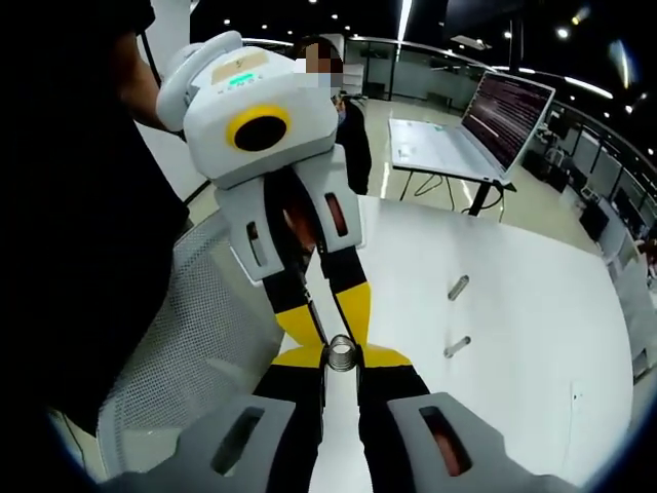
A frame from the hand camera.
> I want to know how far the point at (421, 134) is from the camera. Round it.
approximately 49 cm
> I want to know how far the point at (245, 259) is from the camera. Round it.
approximately 12 cm
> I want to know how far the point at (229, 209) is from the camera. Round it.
approximately 12 cm
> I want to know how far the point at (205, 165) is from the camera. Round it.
approximately 8 cm
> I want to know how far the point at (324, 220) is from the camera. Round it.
approximately 12 cm
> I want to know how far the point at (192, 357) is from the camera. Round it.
approximately 18 cm
